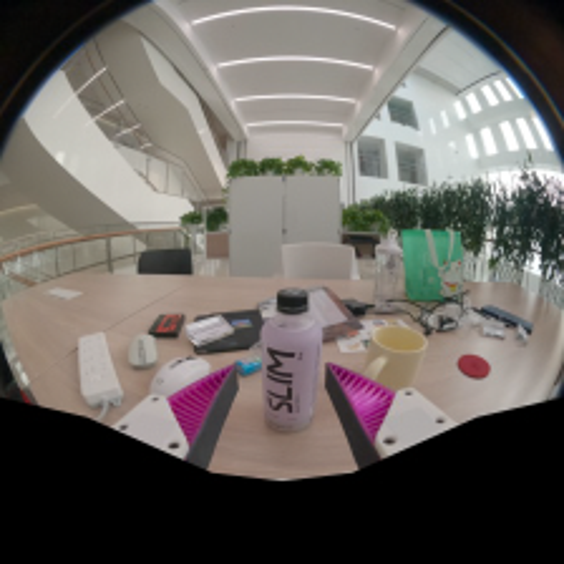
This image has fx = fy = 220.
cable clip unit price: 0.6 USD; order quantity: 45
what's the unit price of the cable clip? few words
0.6 USD

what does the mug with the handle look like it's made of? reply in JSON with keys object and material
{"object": "mug", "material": "ceramic"}

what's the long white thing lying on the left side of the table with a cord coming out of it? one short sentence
It looks like a white power strip.

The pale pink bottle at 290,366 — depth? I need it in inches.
7.8

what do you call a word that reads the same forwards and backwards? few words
a palindrome

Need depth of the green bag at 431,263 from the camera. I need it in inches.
25.4

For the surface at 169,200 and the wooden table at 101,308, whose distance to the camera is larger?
surface at 169,200

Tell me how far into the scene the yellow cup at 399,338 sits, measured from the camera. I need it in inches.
12.7

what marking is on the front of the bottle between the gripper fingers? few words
the word SLIM in dark letters

